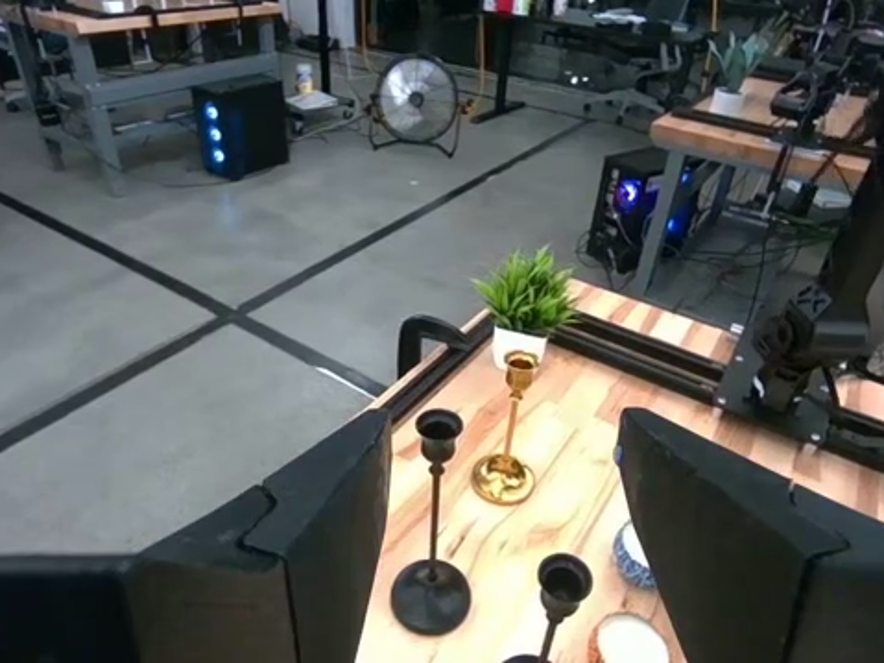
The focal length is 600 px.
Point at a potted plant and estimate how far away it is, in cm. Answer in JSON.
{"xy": [526, 287], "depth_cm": 74.9}
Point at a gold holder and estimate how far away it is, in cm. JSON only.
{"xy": [501, 475], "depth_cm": 65.7}
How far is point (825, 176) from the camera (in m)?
1.707
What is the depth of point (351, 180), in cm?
389.7
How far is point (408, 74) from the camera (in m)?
4.372
